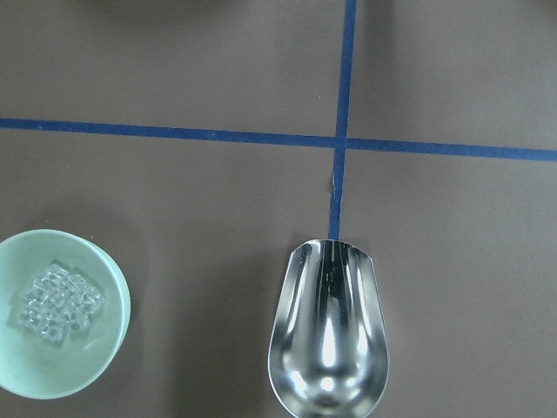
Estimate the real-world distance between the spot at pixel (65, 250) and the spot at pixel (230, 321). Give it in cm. 16.4 centimeters
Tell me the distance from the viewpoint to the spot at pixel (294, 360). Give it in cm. 33.7 centimeters
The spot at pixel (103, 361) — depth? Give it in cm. 34.0 centimeters
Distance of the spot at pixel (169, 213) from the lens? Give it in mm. 379 millimeters
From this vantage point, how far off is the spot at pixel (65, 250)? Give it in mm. 367 millimeters
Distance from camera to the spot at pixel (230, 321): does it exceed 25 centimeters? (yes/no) yes
